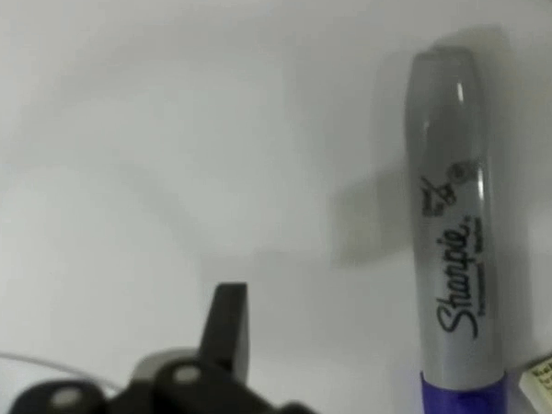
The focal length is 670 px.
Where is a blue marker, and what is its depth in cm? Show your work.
Pixel: (449, 182)
Endpoints: (414, 254), (492, 249)
Apparent size = sqrt((492 - 414)**2 + (254 - 249)**2) = 78 px
Real size ~ 1.9 cm
Depth = focal length * real size / apparent size = 670 * 1.9 / 78 = 16.3 cm
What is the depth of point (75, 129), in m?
0.174
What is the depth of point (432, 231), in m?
0.169
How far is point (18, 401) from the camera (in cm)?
10.8
